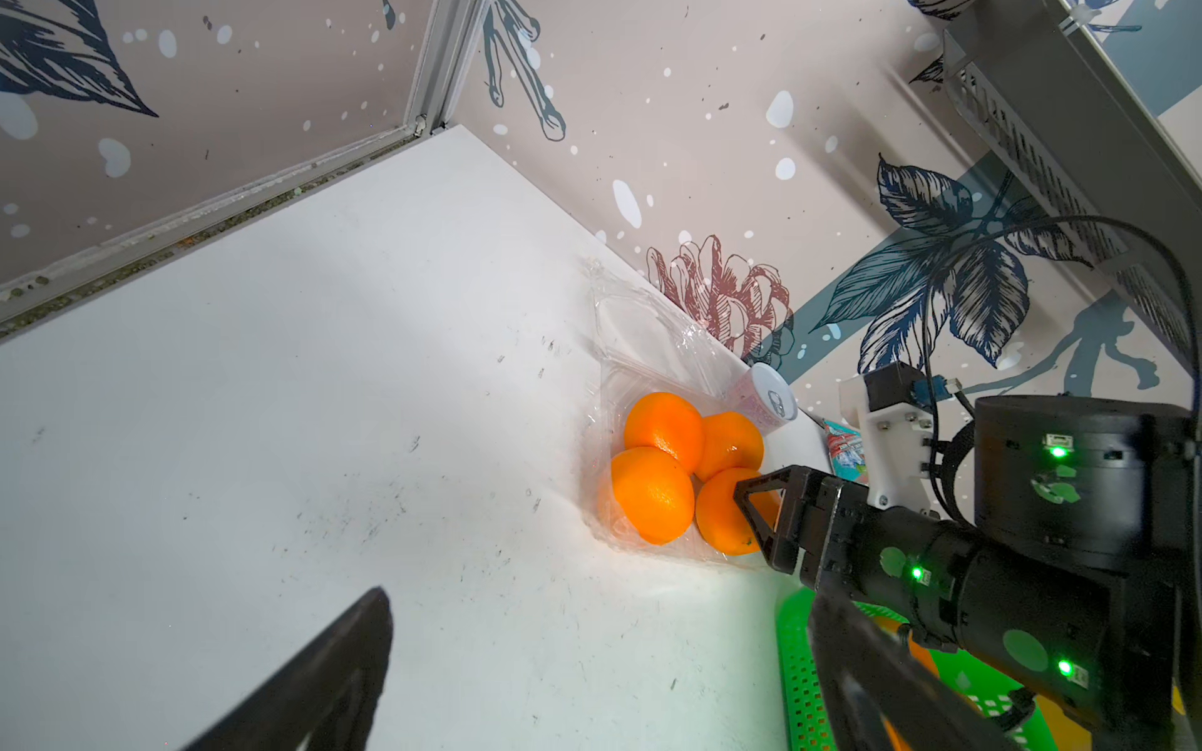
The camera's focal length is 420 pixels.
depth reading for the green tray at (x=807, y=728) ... 32.8 cm
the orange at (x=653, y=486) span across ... 5.6 cm
